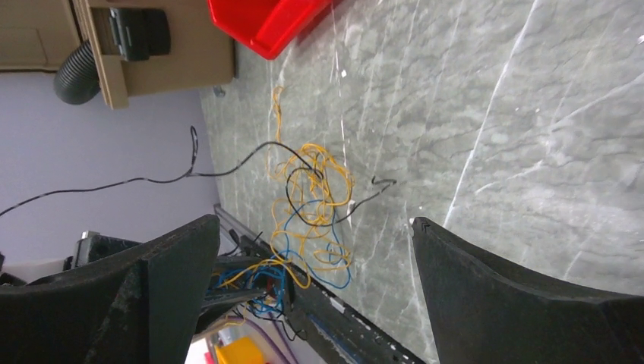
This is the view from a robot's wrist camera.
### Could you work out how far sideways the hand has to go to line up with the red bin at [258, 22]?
left 66 mm

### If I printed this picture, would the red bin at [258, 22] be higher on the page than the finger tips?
yes

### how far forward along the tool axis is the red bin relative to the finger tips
254 mm

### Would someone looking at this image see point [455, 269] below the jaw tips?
yes

